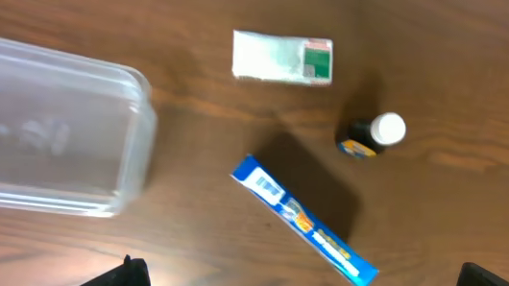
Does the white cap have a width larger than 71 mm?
No
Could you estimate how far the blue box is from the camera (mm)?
Around 283 mm.
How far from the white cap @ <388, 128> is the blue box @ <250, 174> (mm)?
Approximately 142 mm.
